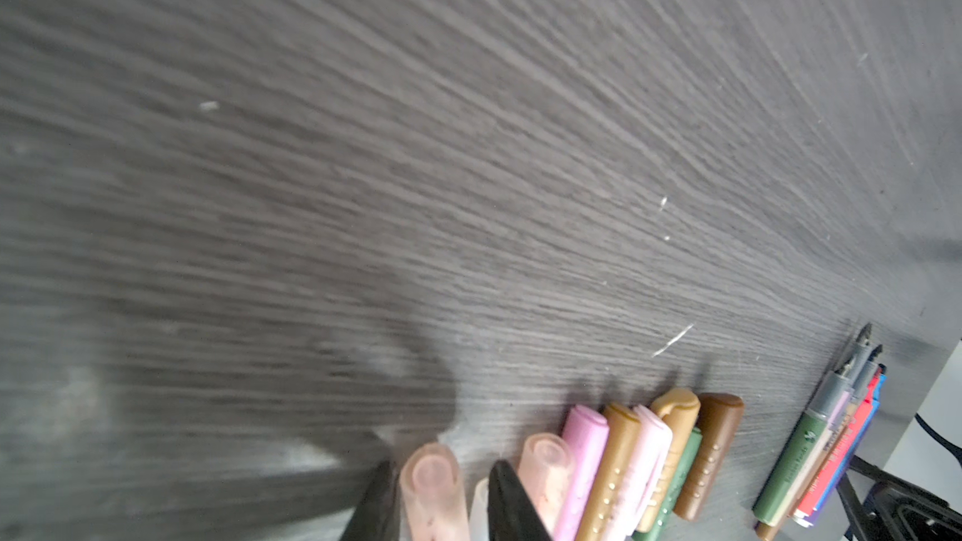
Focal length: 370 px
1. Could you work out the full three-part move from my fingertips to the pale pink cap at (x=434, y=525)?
left by 0.1 cm, down by 0.7 cm, back by 0.4 cm
